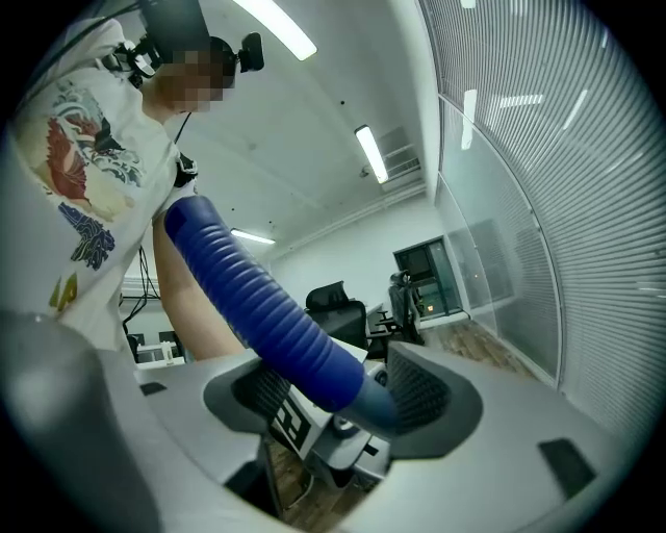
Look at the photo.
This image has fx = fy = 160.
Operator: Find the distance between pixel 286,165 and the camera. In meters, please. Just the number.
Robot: 2.57
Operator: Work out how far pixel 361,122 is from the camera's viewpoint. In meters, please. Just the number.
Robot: 2.07
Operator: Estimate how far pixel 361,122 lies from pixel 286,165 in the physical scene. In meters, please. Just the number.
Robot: 1.53
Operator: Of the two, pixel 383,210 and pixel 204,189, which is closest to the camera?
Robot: pixel 204,189
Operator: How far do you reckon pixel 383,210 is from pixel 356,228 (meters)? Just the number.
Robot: 0.79
